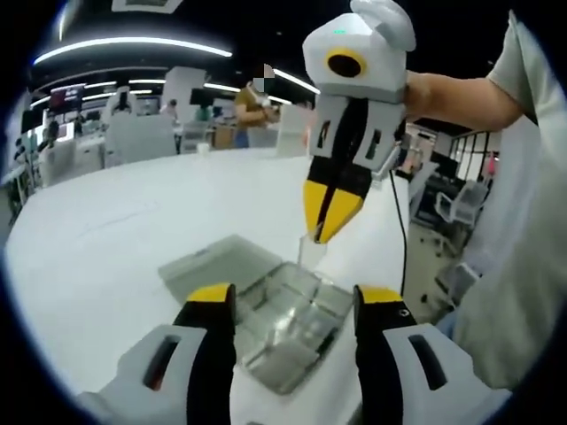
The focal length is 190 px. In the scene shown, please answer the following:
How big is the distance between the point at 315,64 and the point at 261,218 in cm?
39.7

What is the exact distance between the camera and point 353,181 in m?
0.14

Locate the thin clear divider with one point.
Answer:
(312,253)

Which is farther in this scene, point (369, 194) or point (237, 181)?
point (369, 194)

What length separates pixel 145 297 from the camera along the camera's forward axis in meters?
0.19

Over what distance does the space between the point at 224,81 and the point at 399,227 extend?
4.93 metres

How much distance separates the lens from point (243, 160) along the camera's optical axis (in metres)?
1.01

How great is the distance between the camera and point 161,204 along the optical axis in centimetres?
43.1

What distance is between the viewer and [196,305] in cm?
7.5

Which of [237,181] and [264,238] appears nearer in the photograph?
[264,238]

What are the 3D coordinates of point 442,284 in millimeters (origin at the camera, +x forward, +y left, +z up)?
(805, -932, -487)

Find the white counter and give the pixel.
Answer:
(115, 230)

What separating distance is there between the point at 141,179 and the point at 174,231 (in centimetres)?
42.8

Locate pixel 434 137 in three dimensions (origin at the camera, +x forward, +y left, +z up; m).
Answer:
(4.015, -4.129, 1.971)

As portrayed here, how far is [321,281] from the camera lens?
0.819 feet

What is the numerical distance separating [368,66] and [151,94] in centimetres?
532.1

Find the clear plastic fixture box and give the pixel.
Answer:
(283, 323)

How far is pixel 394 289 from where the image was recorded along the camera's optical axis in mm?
297

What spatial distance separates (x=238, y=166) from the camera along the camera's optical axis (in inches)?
35.01

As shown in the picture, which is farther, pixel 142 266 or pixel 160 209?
pixel 160 209
